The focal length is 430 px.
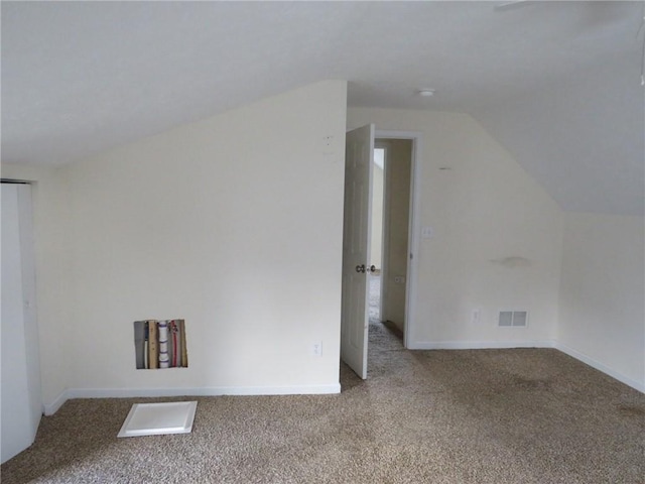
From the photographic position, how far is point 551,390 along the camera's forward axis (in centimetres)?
323

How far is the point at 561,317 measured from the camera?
4.11 metres

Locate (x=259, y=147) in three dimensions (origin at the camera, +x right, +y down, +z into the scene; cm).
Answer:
(-44, -65, 294)

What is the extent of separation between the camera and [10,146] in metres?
1.95

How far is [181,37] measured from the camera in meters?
1.58

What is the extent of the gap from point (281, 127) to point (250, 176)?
1.32 ft

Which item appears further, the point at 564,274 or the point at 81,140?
the point at 564,274

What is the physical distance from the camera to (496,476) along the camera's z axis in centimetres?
218

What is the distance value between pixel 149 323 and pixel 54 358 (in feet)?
1.95

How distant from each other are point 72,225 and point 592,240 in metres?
4.14

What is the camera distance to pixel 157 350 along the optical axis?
3.01 metres

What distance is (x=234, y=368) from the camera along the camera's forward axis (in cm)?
306

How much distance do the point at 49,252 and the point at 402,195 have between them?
3.31m

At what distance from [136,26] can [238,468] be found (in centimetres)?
207

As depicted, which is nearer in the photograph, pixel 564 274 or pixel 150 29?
pixel 150 29

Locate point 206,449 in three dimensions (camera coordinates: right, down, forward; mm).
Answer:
(-653, 1161, 2389)

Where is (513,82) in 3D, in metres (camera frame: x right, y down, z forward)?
(1.27, -1.06, 2.84)

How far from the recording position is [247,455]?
2.34 metres

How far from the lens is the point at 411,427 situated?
266 cm

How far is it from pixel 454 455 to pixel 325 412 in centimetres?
85

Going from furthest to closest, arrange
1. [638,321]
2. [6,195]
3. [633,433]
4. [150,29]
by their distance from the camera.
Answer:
[638,321], [633,433], [6,195], [150,29]

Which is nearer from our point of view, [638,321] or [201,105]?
[201,105]

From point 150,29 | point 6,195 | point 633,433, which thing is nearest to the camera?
point 150,29
